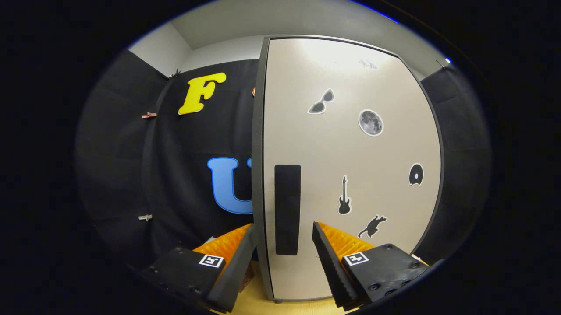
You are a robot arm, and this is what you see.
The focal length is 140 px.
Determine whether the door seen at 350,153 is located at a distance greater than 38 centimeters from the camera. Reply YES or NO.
NO
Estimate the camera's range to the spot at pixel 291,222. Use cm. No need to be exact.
It's roughly 16 centimeters from the lens.
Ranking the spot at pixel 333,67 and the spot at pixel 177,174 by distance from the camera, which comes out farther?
My answer is the spot at pixel 177,174.
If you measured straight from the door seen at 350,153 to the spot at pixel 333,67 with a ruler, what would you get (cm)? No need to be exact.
I'd say 18 centimeters.
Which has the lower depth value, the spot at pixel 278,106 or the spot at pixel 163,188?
the spot at pixel 278,106
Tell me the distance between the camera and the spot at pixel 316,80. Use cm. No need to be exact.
Maybe 18 centimeters.
